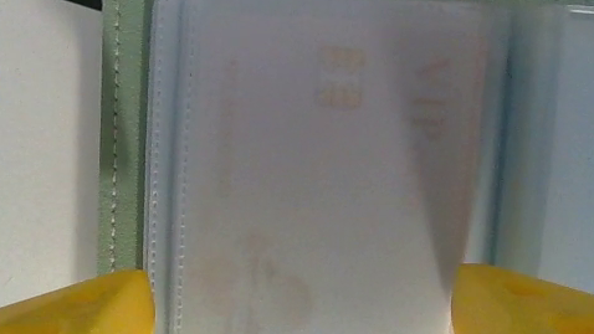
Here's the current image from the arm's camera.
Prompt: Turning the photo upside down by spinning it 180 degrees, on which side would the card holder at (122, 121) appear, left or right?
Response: right

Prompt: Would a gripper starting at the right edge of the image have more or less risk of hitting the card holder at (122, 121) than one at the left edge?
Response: less

